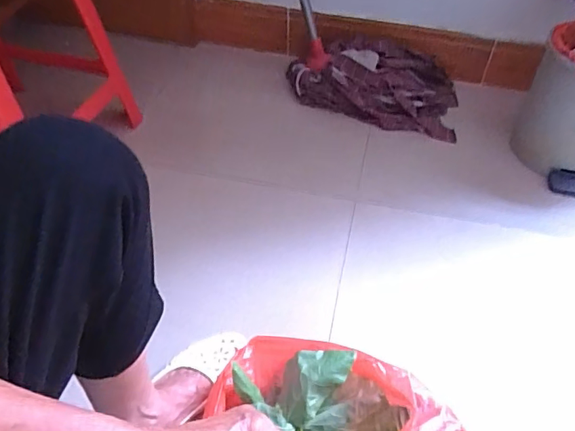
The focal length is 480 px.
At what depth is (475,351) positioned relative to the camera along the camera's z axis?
2.607 ft

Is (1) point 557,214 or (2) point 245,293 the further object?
(1) point 557,214

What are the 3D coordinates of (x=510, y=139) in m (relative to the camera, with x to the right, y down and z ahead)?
(0.495, -0.170, 1.048)

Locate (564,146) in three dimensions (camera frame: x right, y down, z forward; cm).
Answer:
(55.5, -14.0, 93.9)

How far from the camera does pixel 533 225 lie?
3.052 ft

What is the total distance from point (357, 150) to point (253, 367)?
1.764 feet

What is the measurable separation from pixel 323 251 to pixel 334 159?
22.8cm

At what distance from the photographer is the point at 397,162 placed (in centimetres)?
101.6

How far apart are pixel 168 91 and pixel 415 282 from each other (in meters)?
0.781

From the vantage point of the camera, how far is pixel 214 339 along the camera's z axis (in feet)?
2.265

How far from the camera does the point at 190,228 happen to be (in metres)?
0.909

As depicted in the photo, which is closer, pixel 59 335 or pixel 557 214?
pixel 59 335

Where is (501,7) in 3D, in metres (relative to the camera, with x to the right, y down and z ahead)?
(0.644, -0.628, 1.421)

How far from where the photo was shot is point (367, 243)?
86.6cm

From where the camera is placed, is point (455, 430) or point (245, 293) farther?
point (245, 293)

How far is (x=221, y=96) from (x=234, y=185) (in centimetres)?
36.3

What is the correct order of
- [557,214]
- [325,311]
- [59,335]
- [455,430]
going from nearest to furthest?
[59,335], [455,430], [325,311], [557,214]

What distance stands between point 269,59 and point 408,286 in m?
0.738

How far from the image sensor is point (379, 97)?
3.573 feet

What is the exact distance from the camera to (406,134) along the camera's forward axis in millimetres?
1070

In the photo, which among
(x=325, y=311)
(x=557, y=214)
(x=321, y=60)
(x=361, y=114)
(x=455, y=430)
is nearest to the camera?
(x=455, y=430)

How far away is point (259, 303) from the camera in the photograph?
0.805 m

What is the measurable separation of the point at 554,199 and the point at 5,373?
0.958m
